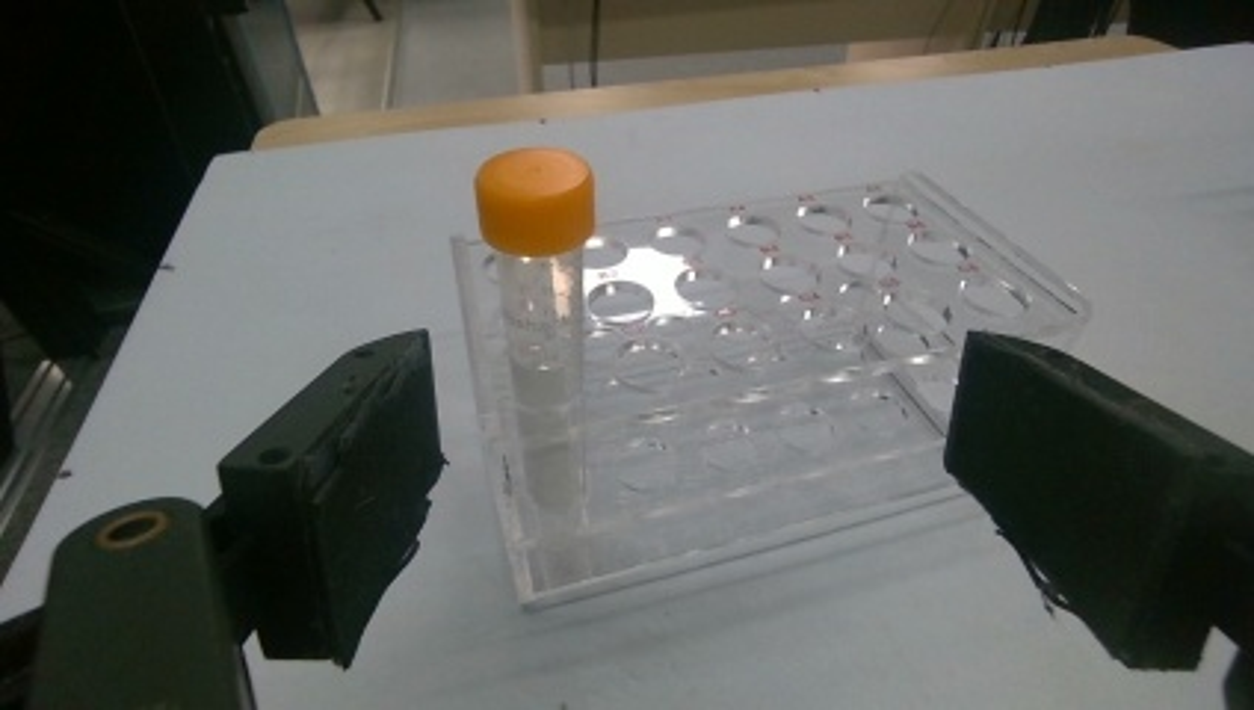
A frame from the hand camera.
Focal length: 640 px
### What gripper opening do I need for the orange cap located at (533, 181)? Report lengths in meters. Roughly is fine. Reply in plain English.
The real-world width of the orange cap located at (533, 181) is close to 0.02 m.

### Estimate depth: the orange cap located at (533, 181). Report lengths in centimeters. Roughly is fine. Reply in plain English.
In this image, the depth of the orange cap located at (533, 181) is roughly 11 cm.

